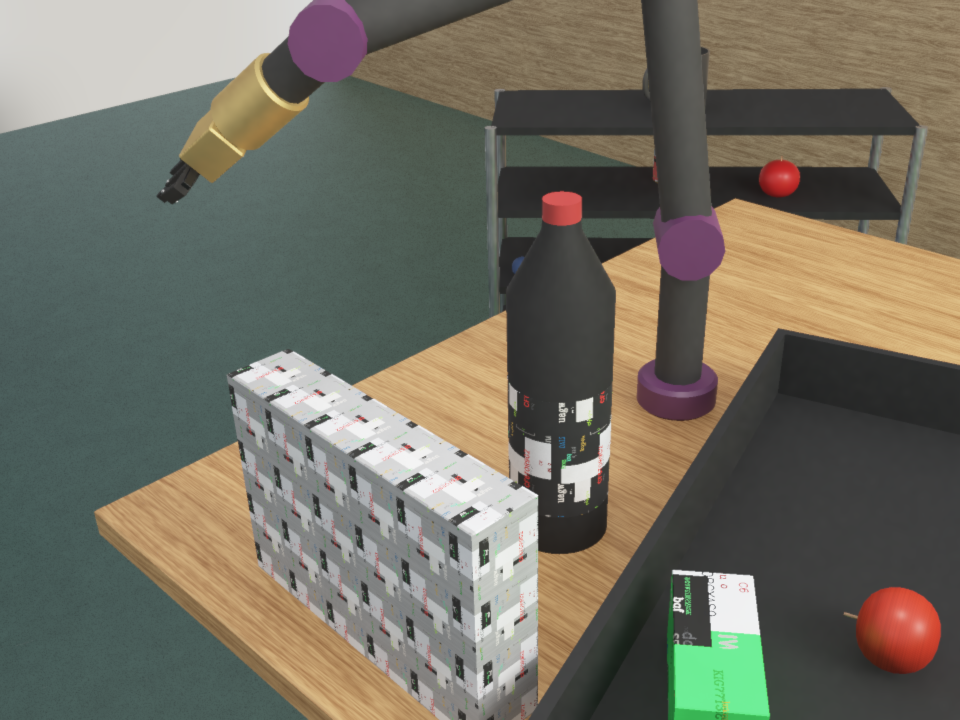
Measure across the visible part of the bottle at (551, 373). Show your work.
True size ≈ 8.5 cm
Opposite edges: (507, 373), (612, 373)
Size in the image = 612 - 507 = 105 px
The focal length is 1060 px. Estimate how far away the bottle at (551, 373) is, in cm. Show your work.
Distance from the camera = focal length · true size / size in the image = 1060 · 8.5 / 105 = 85.8 cm
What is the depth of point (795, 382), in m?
1.123
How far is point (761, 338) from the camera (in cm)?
125.3
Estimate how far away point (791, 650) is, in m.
0.811
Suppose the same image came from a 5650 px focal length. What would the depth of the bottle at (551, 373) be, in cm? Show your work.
Distance from the camera = focal length · true size / size in the image = 5650 · 8.5 / 105 = 457.4 cm
